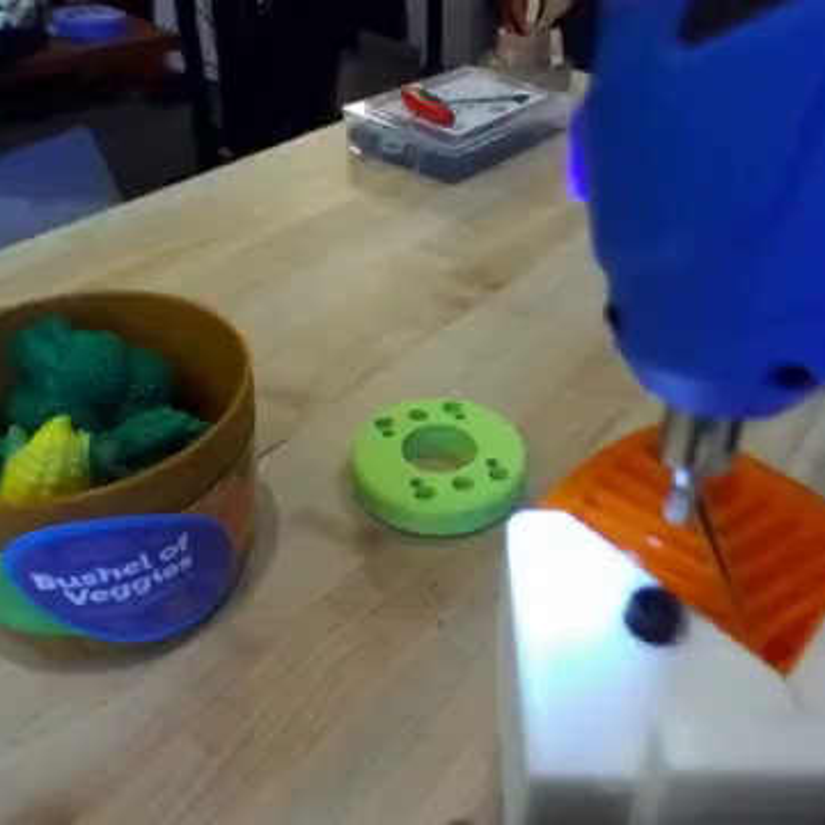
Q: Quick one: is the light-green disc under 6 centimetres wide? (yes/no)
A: no
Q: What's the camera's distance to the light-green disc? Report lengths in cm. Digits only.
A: 43.7
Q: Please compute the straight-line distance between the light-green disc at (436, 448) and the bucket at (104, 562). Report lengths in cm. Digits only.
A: 18.8
